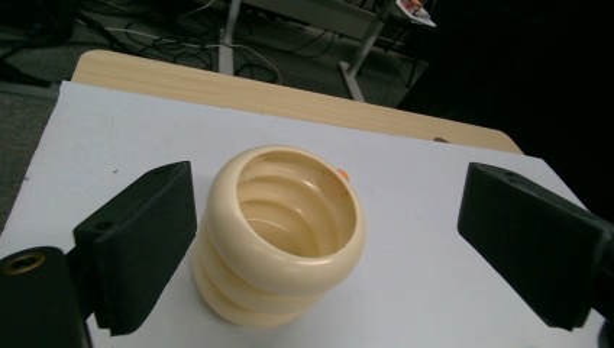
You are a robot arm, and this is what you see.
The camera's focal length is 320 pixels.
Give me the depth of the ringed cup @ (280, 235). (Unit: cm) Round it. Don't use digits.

Twenty-five centimetres.

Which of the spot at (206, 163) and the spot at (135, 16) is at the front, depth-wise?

The spot at (206, 163).

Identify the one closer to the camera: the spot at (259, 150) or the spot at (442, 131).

The spot at (259, 150).

